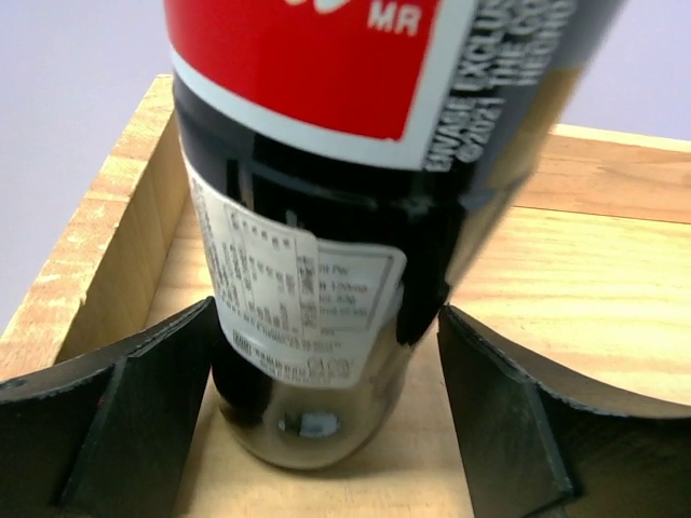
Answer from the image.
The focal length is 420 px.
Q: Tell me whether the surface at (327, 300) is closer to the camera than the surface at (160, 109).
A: yep
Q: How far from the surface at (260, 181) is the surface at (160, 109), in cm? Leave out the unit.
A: 15.1
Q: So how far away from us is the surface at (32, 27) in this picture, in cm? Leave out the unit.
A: 26.8
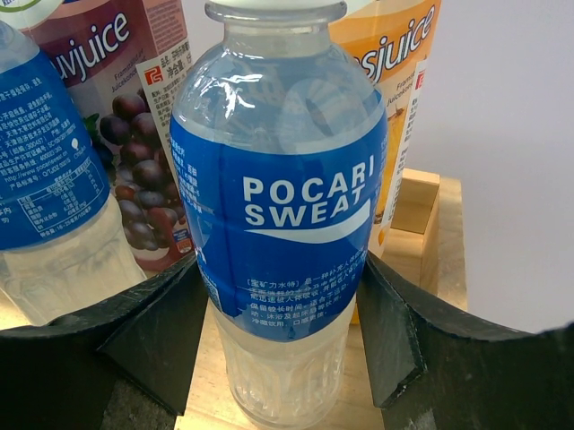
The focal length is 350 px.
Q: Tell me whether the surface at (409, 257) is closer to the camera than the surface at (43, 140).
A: nope
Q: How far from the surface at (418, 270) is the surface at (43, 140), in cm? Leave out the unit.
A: 23.7
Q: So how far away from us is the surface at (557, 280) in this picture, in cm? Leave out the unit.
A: 38.1
